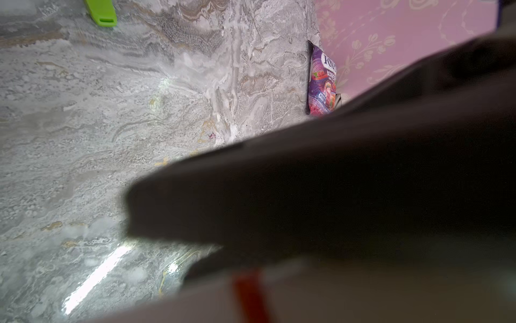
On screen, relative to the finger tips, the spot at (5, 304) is lower.
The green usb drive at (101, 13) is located 0.222 meters from the end effector's fingertips.
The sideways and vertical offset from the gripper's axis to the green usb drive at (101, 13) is 0.132 meters to the left and 0.123 meters up.
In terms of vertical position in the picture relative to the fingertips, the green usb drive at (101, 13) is further up.
